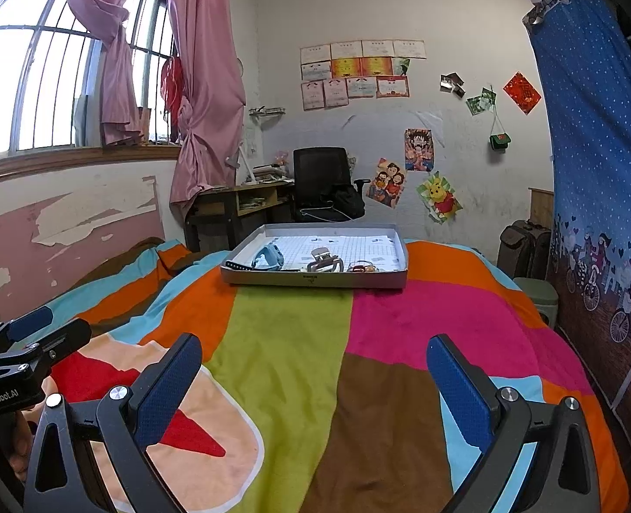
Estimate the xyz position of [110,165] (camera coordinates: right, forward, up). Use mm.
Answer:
(-946, 924, 427)

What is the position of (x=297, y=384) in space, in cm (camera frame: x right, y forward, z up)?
(-2.5, 34.6, -17.9)

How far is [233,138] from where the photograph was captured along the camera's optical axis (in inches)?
72.36

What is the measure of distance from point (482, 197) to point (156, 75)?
2634 mm

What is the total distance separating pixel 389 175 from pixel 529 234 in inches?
54.78

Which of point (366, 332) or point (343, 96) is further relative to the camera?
point (343, 96)

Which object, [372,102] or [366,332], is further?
[372,102]

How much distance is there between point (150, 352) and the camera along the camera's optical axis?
0.37m

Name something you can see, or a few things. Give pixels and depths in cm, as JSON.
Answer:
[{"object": "shiny metal clip", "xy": [325, 261], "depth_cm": 46.7}, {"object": "light blue watch", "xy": [269, 259], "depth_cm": 52.1}]

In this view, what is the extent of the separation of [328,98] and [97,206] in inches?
81.67

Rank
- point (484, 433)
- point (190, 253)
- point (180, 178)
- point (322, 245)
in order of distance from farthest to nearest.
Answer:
point (180, 178)
point (190, 253)
point (322, 245)
point (484, 433)

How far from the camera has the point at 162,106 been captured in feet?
4.15

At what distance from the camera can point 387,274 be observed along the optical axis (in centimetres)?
42.4

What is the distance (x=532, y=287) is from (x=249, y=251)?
1.15 meters

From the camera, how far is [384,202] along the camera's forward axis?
231.3cm

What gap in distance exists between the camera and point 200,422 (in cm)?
26.6

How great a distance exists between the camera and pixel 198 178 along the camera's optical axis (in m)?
1.46

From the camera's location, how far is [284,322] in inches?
17.23
